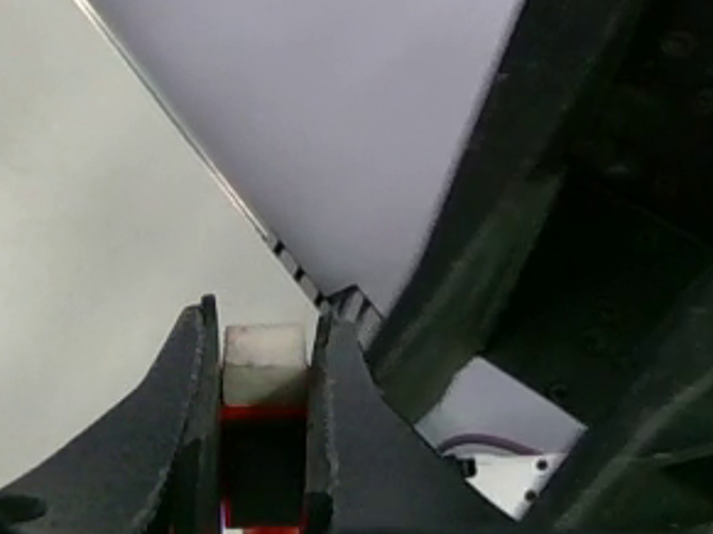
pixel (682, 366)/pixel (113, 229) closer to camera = pixel (682, 366)
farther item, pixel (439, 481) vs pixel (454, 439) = pixel (454, 439)
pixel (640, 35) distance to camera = 183 millimetres
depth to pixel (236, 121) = 802 millimetres
